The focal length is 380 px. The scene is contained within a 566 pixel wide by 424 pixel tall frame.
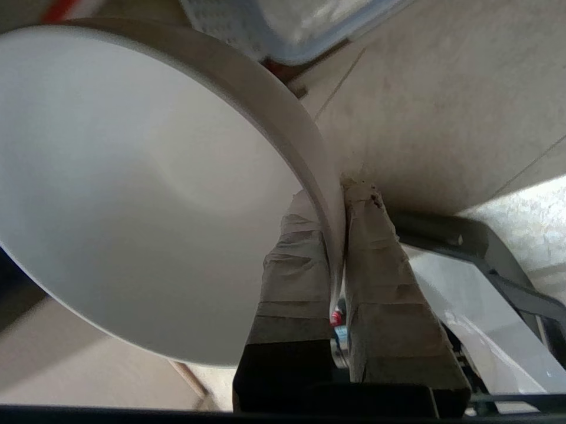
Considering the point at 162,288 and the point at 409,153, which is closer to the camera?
the point at 162,288

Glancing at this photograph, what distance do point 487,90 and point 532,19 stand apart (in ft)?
0.36

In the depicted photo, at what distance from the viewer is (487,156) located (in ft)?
2.08

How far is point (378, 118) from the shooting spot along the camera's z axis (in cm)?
67.3

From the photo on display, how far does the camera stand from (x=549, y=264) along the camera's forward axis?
684mm

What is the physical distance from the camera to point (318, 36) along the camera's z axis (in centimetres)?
36.0

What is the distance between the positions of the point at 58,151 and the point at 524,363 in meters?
0.61

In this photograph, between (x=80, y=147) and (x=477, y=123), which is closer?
(x=80, y=147)

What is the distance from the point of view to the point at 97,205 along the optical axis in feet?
0.43

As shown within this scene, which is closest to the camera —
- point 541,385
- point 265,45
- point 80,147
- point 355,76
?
point 80,147

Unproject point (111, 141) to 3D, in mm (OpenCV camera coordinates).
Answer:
(-56, -23, 127)

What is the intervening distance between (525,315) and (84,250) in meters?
0.58

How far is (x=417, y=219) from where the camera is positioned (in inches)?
21.44

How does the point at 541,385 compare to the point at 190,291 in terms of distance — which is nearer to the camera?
the point at 190,291

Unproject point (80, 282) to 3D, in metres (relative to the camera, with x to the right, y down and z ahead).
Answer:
(-0.072, 0.025, 0.138)

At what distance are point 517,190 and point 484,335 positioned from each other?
27.9cm

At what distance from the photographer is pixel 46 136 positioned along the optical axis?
11.7 cm

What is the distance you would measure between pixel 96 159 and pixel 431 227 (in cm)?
48.2

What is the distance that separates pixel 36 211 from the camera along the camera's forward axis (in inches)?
4.85

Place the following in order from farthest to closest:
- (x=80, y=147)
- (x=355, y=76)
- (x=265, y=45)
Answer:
(x=355, y=76)
(x=265, y=45)
(x=80, y=147)

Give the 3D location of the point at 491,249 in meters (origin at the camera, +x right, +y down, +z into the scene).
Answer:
(0.312, 0.056, 0.553)

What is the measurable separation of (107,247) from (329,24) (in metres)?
0.30

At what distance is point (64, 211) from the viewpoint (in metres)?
0.13
